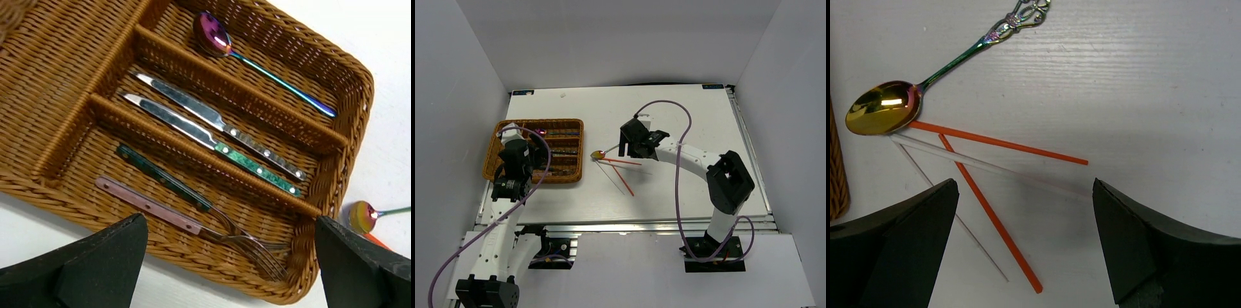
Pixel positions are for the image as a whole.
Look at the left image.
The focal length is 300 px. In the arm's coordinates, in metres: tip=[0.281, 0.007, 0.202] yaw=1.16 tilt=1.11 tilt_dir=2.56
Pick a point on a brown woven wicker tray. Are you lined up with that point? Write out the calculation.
Brown woven wicker tray: pixel (342, 162)
Where the gripper would land if lowered straight down: (181, 235)
Gap right in the image ≈ 0.165 m
Gap up in the image ≈ 0.080 m
Image right, in the arm's axes = (cos(yaw), sin(yaw)) = (cos(1.16), sin(1.16)) = (0.399, 0.917)
Image up, in the arm's axes = (-sin(yaw), cos(yaw)) = (-0.917, 0.399)
Move = gap right × image right + gap up × image up = 0.165 × (0.399, 0.917) + 0.080 × (-0.917, 0.399) = (-0.008, 0.183) m
New position = tip + move = (0.281, 0.007) + (-0.008, 0.183) = (0.273, 0.190) m
Length of the move = √((-0.008)² + 0.183²) = 0.183 m
Lined up (within 0.02 m)? 0.183 ≥ 0.02, so no
